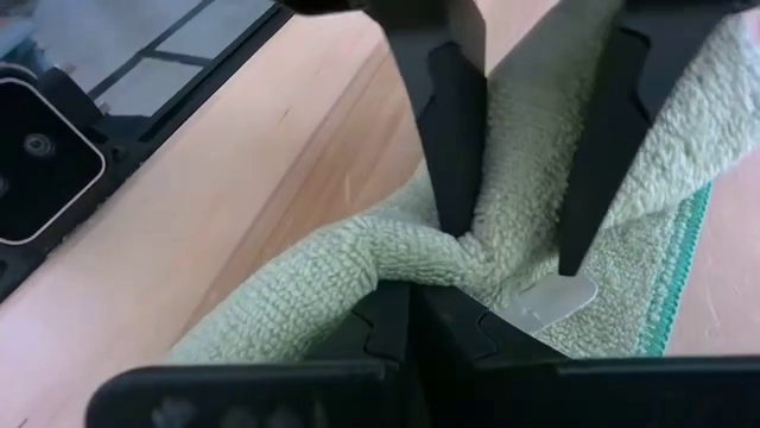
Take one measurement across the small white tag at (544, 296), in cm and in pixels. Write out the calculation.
Physical size ≈ 1.1 cm
Edges: (537, 283), (558, 320)
Apparent size = sqrt((558 - 537)^2 + (320 - 283)^2) = 43 px
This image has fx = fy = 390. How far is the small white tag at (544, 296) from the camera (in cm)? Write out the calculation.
Distance = focal length * physical size / apparent size = 390 * 1.1 / 43 = 10.0 cm
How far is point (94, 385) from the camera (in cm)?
10.9
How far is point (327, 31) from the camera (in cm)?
19.8
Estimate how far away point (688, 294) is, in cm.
10.0
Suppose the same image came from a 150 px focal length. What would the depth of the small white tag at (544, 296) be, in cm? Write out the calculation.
Distance = focal length * physical size / apparent size = 150 * 1.1 / 43 = 3.8 cm
